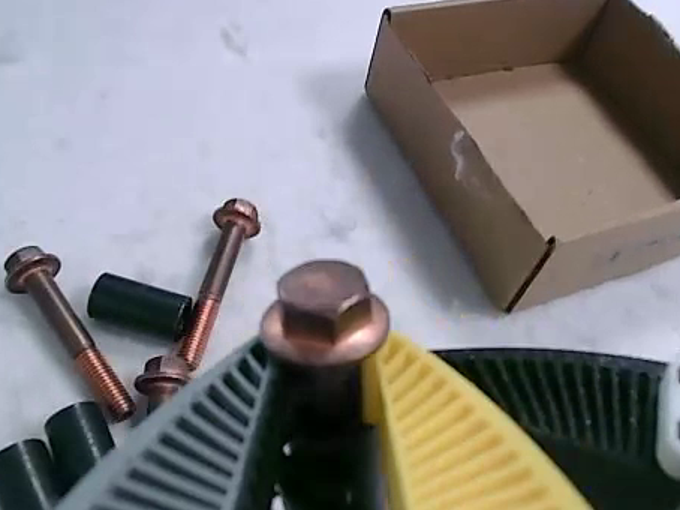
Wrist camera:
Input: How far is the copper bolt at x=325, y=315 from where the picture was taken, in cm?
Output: 11.1 centimeters
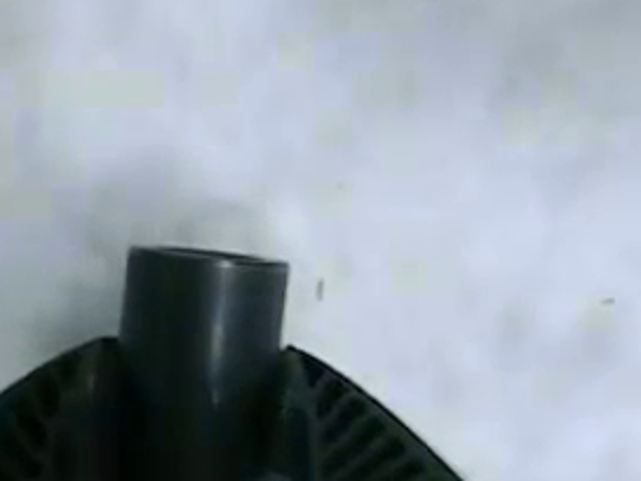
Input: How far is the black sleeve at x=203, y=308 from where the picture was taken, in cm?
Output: 11.7 centimeters
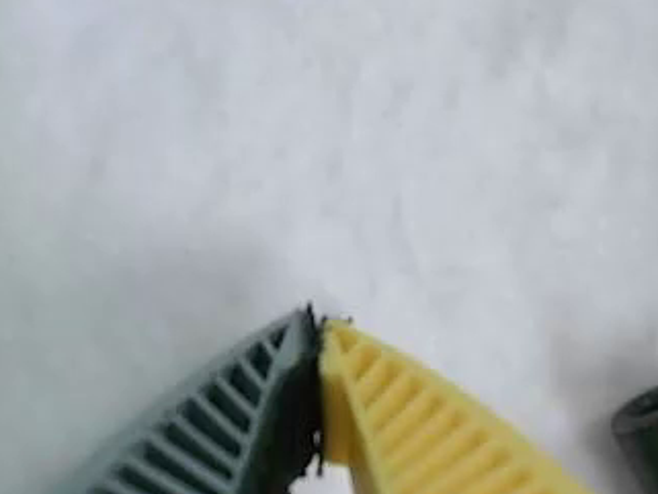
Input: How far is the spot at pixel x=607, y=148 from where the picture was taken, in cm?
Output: 14.6 centimeters
